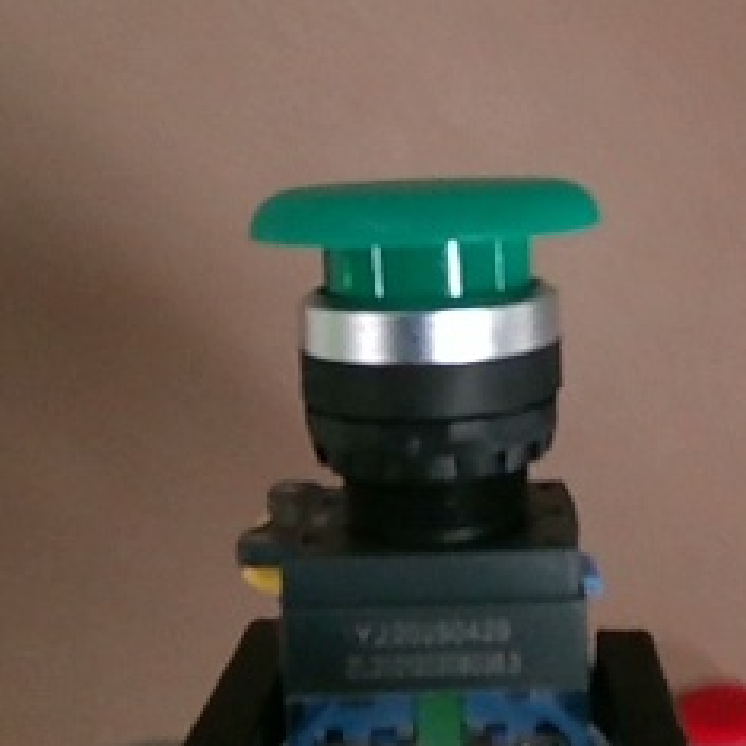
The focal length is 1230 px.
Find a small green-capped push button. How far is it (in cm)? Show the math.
Location: (411, 246)
Opposite edges: (422, 179), (430, 306)
Apparent span = sqrt((430 - 422)^2 + (306 - 179)^2) = 127 px
Physical span ≈ 1.4 cm
Distance = focal length * physical span / apparent span = 1230 * 1.4 / 127 = 13.6 cm
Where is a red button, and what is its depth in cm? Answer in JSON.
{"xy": [728, 722], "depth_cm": 44.2}
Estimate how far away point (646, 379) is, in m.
0.448
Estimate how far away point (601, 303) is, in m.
0.442
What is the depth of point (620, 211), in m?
0.441
